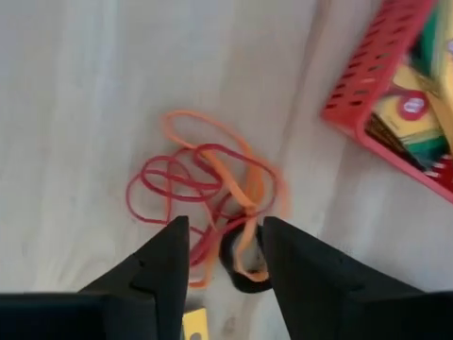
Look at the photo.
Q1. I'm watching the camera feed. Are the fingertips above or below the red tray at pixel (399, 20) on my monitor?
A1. below

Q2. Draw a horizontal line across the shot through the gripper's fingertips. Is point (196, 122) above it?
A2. yes

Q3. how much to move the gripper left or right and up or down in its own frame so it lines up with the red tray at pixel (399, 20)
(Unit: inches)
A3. 3.7 inches to the right / 3.0 inches up

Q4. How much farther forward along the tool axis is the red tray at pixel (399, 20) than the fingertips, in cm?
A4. 8.1 centimetres

